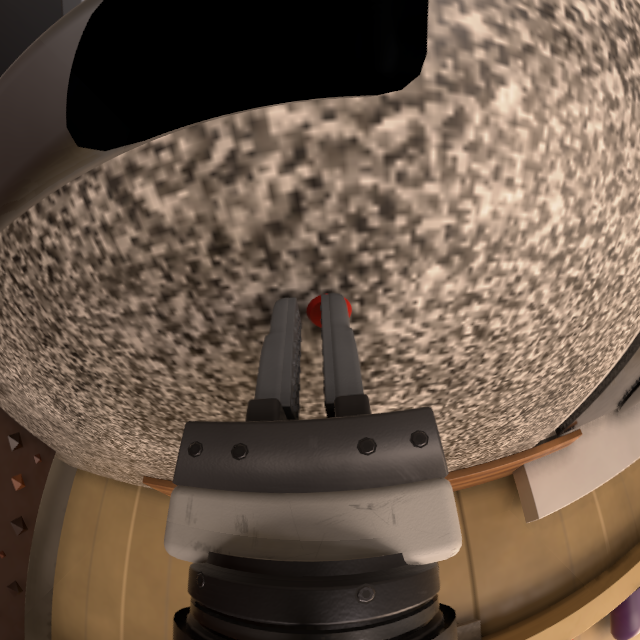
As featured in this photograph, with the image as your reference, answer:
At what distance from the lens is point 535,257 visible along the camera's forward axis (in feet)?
0.367

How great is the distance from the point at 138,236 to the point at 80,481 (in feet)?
2.822

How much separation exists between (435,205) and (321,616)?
0.125 m

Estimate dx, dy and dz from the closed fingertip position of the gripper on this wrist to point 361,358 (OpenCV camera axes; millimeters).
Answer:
(28, 27, 29)

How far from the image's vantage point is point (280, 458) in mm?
62

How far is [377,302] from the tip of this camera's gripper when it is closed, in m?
0.032

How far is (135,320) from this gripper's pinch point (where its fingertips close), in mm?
99

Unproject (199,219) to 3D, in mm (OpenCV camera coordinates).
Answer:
(-48, -40, 99)

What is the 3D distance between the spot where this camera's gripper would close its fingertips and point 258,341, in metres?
0.037

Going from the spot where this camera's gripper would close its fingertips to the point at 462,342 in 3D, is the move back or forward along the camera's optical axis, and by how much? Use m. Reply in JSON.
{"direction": "forward", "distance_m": 0.023}

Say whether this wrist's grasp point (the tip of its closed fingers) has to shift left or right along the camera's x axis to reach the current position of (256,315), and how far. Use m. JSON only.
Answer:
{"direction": "left", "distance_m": 0.027}

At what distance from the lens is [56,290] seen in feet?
0.380

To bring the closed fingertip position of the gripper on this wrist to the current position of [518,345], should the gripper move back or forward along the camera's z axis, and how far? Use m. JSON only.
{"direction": "forward", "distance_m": 0.028}

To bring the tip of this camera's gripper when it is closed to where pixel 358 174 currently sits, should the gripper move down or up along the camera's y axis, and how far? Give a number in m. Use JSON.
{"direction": "up", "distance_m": 0.047}

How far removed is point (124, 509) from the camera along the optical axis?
452 mm

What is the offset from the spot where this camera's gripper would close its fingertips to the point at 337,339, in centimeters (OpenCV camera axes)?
(1.1, 1.2, -2.9)

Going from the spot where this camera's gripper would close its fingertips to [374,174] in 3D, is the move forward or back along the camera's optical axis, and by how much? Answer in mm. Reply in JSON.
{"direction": "back", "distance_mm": 40}

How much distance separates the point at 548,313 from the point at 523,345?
0.030 meters

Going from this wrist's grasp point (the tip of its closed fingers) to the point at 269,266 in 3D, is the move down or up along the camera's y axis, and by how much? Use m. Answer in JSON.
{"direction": "up", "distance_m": 0.018}

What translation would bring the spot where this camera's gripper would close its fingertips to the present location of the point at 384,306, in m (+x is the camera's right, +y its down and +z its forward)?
(0.035, -0.001, 0.002)
